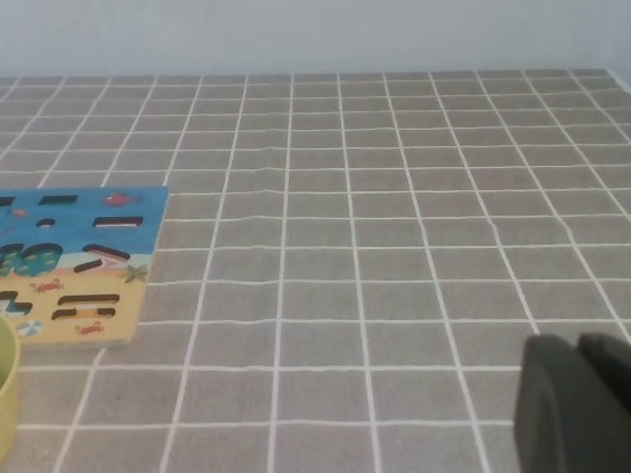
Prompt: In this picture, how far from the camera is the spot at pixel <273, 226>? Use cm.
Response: About 50.4 cm from the camera.

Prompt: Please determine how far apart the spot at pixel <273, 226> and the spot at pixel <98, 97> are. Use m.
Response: ~0.320 m

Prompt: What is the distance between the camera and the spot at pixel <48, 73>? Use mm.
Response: I'd say 776 mm.

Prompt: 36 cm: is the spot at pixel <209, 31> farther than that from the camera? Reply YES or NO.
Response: YES.

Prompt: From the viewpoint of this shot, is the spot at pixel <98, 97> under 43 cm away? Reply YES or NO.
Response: NO.

